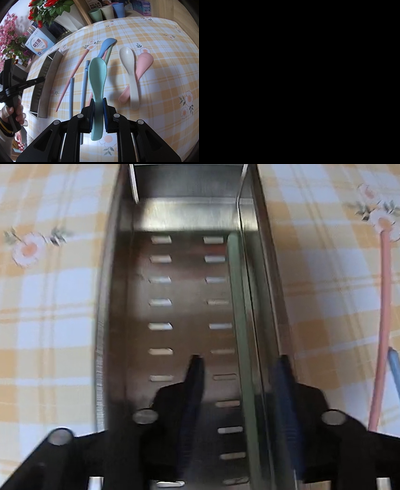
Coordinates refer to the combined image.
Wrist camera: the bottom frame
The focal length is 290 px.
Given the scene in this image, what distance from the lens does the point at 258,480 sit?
0.504 ft

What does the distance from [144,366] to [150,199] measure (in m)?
0.127

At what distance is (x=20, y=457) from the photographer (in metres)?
0.148

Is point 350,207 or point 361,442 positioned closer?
point 361,442

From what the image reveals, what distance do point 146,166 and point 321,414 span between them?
186 millimetres

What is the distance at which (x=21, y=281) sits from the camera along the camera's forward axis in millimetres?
185

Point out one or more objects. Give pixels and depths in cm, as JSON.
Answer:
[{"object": "green chopstick", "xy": [242, 332], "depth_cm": 18.1}, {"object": "long steel tray", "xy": [108, 304], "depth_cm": 14.3}]

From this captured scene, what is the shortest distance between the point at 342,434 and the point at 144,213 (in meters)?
0.198

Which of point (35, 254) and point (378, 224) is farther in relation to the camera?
point (378, 224)

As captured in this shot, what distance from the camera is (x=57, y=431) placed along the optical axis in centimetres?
7.4

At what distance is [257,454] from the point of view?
0.159 m

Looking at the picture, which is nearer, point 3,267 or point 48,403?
point 48,403

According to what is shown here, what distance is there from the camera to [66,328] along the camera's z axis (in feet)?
0.582

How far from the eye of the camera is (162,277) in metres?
0.191

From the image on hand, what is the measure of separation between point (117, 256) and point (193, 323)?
0.204 feet

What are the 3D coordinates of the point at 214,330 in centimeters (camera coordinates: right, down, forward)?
(0.9, 0.2, 18.2)

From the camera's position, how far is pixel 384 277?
20.1 centimetres

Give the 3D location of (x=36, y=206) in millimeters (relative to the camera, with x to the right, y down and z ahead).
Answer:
(-145, -96, 206)
